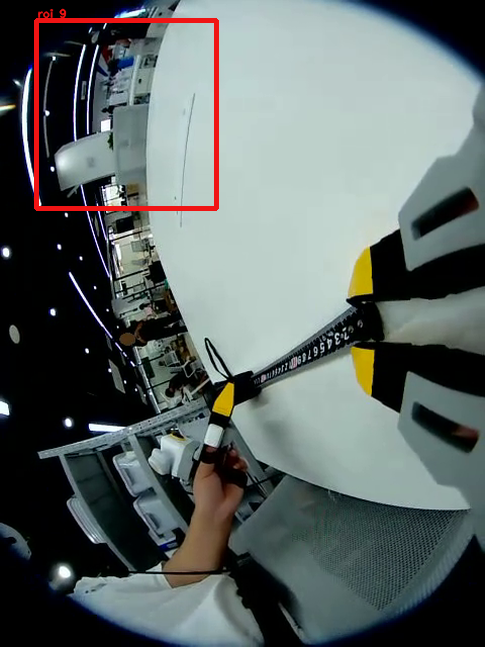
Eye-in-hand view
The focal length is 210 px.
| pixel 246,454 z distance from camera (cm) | 101 |
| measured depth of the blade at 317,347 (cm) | 16 |
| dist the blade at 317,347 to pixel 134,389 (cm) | 625 |
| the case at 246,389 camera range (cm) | 32 |
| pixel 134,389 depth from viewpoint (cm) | 513 |
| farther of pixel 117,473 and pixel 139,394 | pixel 139,394 |
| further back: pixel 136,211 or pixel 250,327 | pixel 136,211 |
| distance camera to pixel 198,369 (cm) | 423 |
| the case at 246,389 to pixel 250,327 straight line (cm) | 10 |
